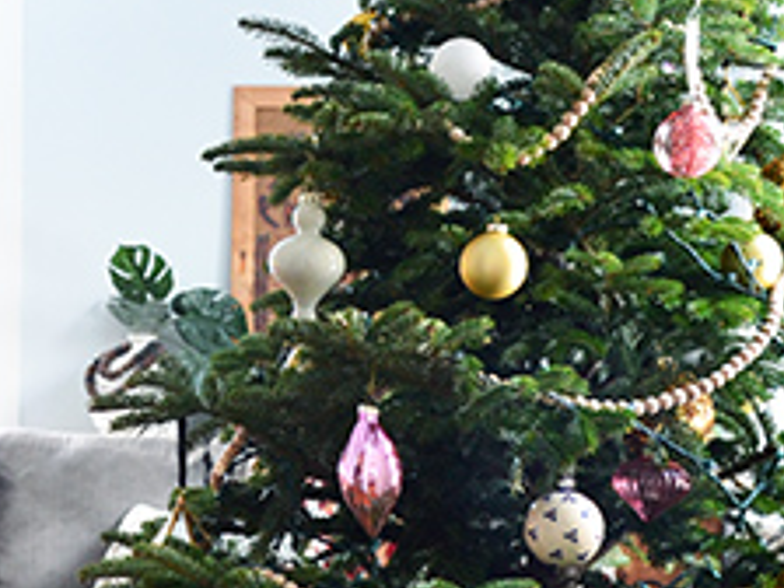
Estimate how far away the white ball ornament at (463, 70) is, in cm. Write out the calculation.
Edge pixels: (442, 43), (480, 92)
Real size ≈ 5.9 cm
Size in the image = √((480 − 442)² + (92 − 43)²) = 62 px
Focal length ≈ 1790 px
Distance = focal length × real size ÷ size in the image = 1790 × 5.9 ÷ 62 = 170.3 cm
